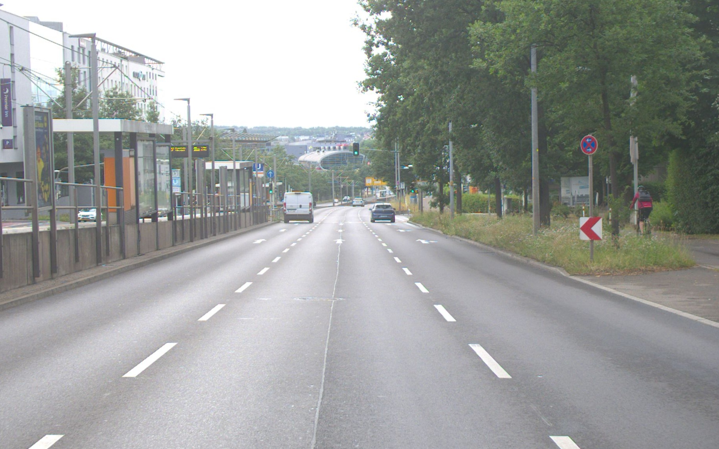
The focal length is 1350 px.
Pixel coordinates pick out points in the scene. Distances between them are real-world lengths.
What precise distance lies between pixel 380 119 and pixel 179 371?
61809 millimetres

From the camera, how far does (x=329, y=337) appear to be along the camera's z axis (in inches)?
618

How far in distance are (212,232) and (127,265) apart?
20773 millimetres

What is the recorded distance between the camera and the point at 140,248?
34.3 metres

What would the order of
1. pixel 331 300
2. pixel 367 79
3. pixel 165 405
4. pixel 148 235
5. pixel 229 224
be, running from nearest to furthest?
pixel 165 405 → pixel 331 300 → pixel 148 235 → pixel 229 224 → pixel 367 79

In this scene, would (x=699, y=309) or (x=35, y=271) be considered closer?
(x=699, y=309)

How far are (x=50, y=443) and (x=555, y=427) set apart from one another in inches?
135

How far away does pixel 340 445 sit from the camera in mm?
8689

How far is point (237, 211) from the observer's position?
201 feet

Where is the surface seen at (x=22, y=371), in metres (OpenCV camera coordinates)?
(-3.07, 1.34, 12.27)

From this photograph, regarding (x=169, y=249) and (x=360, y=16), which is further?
(x=360, y=16)

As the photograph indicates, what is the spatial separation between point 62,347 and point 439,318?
5919mm

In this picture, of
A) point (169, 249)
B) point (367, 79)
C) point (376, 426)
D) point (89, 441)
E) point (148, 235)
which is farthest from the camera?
point (367, 79)

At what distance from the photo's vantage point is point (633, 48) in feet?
97.3

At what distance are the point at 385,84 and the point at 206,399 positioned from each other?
207 feet

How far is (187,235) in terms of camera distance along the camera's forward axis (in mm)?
43505

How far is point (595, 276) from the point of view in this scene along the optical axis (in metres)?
27.6

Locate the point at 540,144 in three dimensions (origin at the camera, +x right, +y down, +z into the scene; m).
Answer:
(5.51, -2.42, 41.05)

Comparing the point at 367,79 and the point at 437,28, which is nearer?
the point at 437,28

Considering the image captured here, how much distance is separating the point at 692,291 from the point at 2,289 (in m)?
11.7

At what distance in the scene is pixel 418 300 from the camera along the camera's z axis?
2153 cm

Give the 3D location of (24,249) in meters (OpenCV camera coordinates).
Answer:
(-5.61, 0.41, 22.49)

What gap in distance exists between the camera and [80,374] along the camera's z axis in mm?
12084
